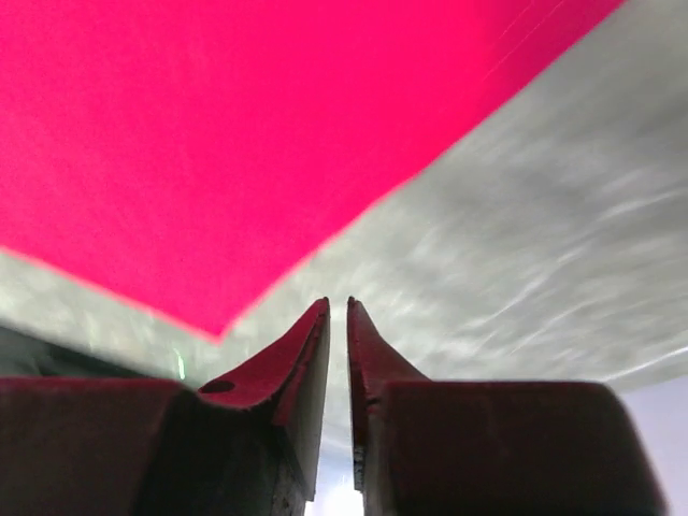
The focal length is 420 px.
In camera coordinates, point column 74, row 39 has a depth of 0.13 meters.
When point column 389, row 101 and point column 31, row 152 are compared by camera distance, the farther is point column 31, row 152.
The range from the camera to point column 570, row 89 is 0.14 meters.
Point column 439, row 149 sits 0.16 meters from the camera.
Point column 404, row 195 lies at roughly 0.18 meters from the camera.
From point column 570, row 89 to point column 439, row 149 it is 0.05 meters.
